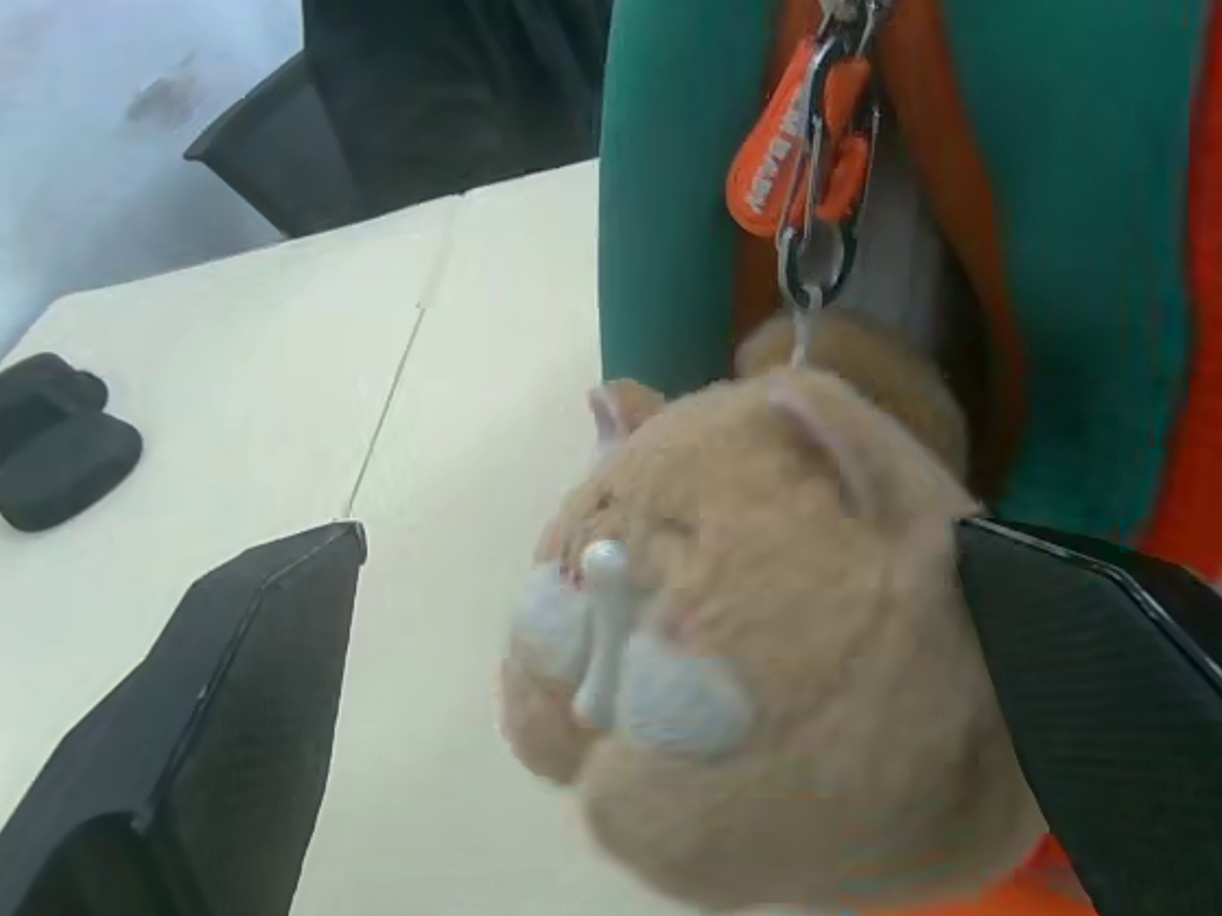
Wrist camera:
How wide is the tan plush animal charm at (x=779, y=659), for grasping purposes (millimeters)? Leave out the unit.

56

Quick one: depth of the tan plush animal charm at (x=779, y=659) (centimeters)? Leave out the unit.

9.1

